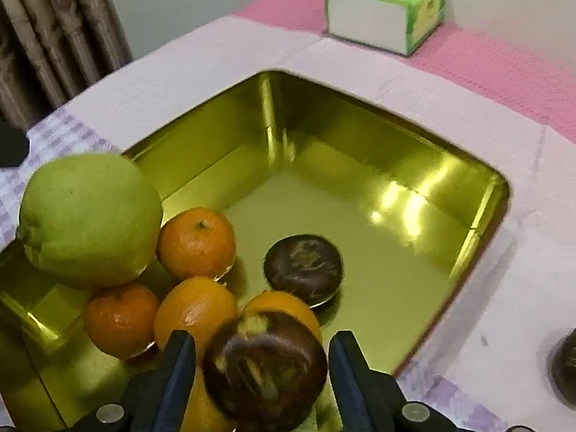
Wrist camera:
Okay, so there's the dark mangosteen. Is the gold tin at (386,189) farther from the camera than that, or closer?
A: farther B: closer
A
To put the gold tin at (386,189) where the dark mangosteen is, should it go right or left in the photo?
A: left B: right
A
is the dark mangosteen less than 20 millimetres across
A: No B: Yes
A
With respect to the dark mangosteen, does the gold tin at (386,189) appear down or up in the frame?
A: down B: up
B
